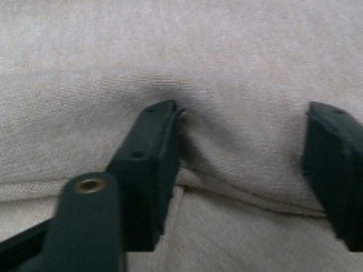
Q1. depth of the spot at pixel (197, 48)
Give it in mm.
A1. 151 millimeters

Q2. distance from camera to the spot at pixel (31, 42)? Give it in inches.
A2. 6.5 inches

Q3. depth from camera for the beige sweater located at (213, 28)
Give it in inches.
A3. 6.3 inches

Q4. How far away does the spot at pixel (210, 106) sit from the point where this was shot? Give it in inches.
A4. 4.4 inches

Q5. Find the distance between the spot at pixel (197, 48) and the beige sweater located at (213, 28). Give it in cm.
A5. 1.8 centimeters

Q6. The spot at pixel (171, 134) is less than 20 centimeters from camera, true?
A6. Yes

